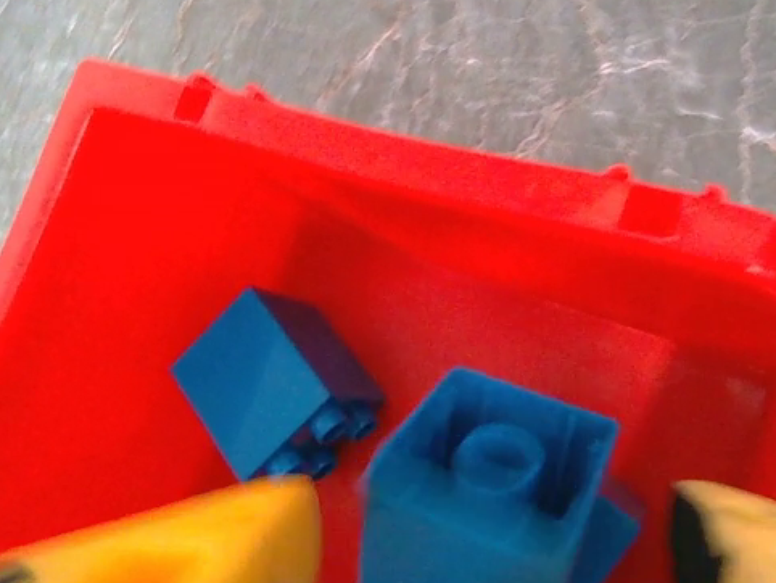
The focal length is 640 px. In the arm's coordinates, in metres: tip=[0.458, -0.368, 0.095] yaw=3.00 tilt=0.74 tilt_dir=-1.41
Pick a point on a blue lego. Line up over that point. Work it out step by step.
Blue lego: at (478, 514)
Where the gripper would land: (489, 516)
Gap right in the picture: about -0.003 m
Gap up in the picture: about 0.001 m
Picture right, in the arm's axes = (cos(yaw), sin(yaw)) = (cos(3.00), sin(3.00)) = (-0.990, 0.141)
Picture up, in the arm's axes = (-sin(yaw), cos(yaw)) = (-0.141, -0.990)
Move = gap right * picture right + gap up * picture up = -0.003 * (-0.990, 0.141) + 0.001 * (-0.141, -0.990) = (0.003, -0.001) m
Goal = tip + move = (0.458, -0.368) + (0.003, -0.001) = (0.461, -0.369) m
Length of the move = sqrt(0.003^2 + (-0.001)^2) = 0.003 m
Already lined up (within 0.02 m)? 0.003 < 0.02, so yes
